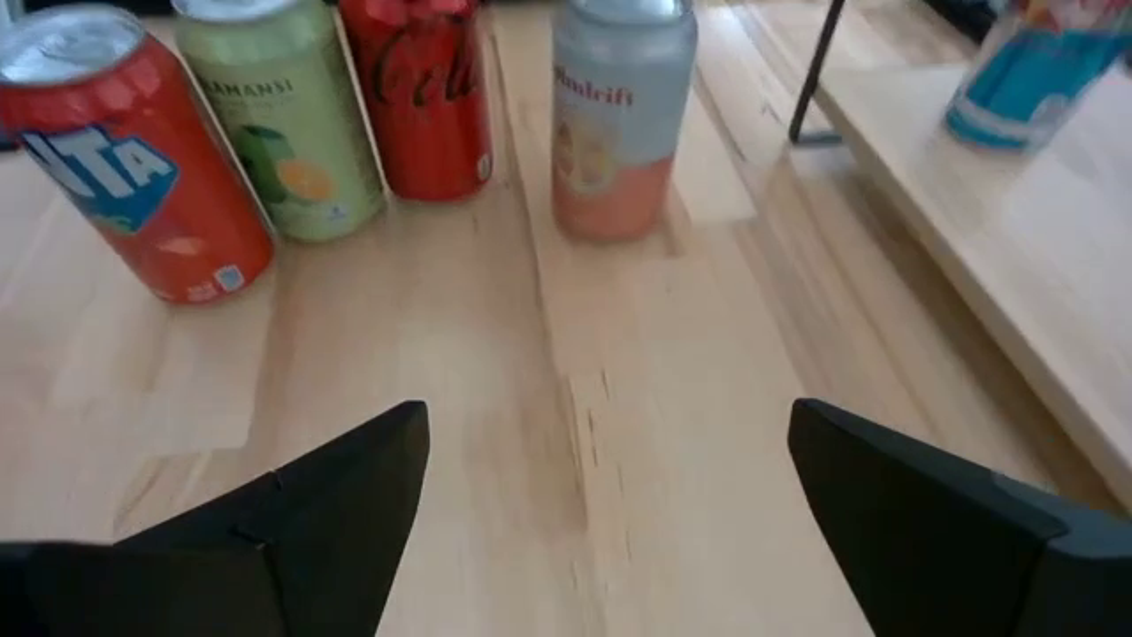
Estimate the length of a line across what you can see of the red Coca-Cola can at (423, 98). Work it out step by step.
Actual size ≈ 5.9 cm
Endpoints: (367, 104), (483, 92)
Size in the image = √((483 - 367)² + (104 - 92)²) = 117 px
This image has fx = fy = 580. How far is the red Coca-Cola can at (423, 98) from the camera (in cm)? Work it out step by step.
Depth = focal length × actual size / size in the image = 580 × 5.9 / 117 = 29.2 cm
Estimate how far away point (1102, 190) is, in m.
0.287
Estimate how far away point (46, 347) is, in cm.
27.7
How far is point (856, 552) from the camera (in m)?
0.087
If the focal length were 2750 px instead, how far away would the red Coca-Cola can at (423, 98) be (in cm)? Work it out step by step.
Depth = focal length × actual size / size in the image = 2750 × 5.9 / 117 = 138.7 cm
